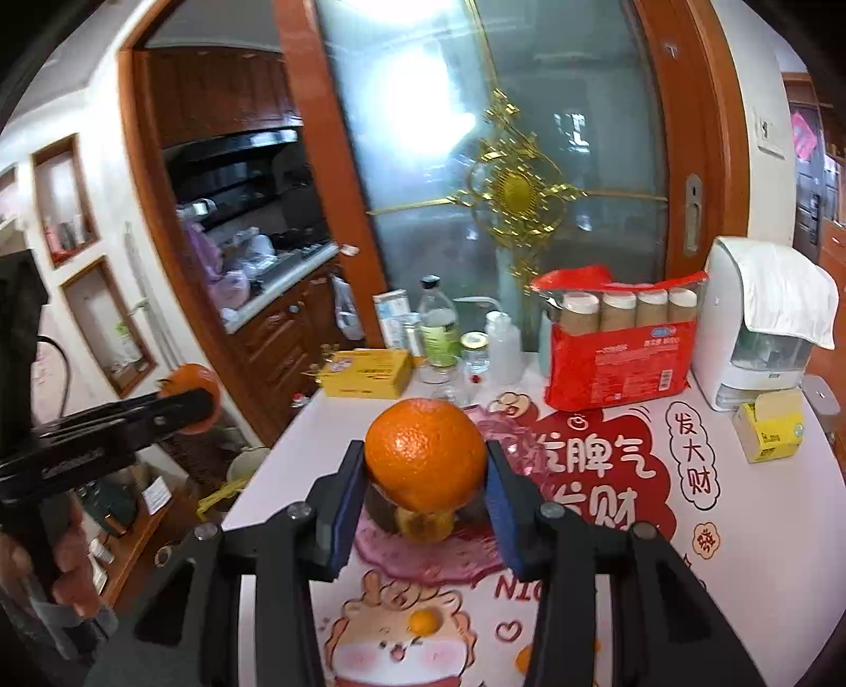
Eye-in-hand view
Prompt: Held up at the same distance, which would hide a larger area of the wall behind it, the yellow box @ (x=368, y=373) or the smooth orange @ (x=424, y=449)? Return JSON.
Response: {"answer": "the yellow box"}

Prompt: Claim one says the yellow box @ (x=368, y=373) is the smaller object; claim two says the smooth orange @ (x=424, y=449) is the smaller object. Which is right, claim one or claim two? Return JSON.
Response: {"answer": "claim two"}

